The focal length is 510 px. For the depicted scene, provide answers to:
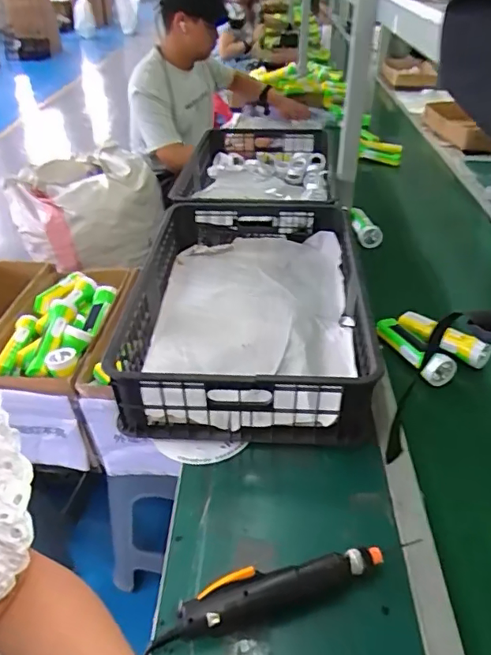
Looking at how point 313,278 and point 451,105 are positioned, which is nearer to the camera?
point 313,278

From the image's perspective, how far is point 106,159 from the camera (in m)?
1.56

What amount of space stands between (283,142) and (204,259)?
1.829 feet

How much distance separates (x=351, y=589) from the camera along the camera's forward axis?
608mm

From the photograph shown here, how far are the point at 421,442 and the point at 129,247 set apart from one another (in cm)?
99.6

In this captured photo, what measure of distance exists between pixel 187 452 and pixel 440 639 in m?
0.40

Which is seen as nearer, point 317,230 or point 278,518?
point 278,518

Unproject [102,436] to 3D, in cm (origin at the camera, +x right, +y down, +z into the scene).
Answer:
(-27.4, 20.8, 97.5)

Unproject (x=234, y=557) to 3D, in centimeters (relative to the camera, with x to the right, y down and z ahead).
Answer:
(-1.4, 29.2, 64.6)

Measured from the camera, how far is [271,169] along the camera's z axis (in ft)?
5.05

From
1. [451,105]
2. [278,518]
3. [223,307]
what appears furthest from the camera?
[451,105]

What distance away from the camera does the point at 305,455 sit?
2.534 ft

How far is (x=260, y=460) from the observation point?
0.77 meters

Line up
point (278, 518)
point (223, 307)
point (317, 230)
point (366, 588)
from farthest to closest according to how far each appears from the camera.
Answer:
point (317, 230) → point (223, 307) → point (278, 518) → point (366, 588)

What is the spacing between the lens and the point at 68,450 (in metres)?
1.00

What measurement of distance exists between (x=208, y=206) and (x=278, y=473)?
63.7 centimetres

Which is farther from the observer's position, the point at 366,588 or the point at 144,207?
the point at 144,207

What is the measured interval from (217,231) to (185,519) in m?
0.74

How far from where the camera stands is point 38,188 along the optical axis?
1555 mm

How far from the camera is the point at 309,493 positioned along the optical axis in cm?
73.0

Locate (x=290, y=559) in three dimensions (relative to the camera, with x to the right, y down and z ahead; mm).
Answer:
(57, 293, 644)

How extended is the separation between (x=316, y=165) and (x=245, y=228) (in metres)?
0.46

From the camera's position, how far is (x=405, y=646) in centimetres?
55.7
